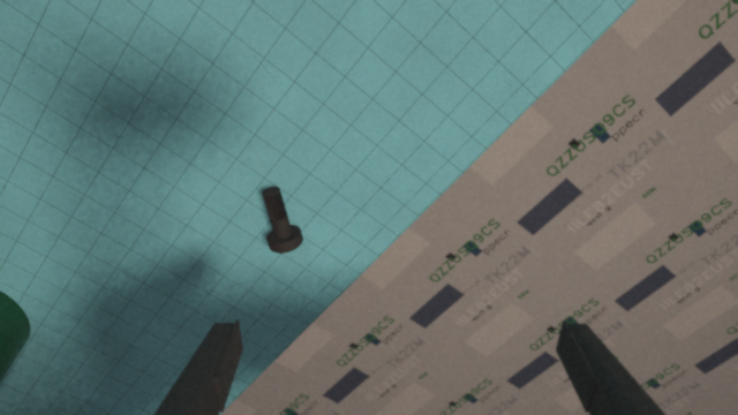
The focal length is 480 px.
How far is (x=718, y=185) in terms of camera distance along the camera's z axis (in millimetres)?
1107

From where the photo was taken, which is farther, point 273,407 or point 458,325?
point 273,407

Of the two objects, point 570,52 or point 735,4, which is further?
point 735,4

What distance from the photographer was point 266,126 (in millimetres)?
190

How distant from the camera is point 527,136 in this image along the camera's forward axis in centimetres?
103.9

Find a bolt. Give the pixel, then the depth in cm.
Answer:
(279, 220), 19.9 cm

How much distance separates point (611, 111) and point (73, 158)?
3.464 feet

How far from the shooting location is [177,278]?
22.6cm

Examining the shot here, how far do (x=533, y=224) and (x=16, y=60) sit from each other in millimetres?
1110

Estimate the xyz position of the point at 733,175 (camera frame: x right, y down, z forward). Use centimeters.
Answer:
(84.0, -7.3, 109.6)

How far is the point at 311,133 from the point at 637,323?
1.398 meters

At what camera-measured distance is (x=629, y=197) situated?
3.670 ft

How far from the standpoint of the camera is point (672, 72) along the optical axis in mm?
977

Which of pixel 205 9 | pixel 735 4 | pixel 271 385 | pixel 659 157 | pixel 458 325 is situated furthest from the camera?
pixel 271 385

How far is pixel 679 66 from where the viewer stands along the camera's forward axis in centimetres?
97.2

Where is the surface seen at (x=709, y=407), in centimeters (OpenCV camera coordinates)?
(106.5, 62.5, 148.8)

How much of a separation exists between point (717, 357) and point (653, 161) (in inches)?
28.49

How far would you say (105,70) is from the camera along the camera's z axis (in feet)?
0.586
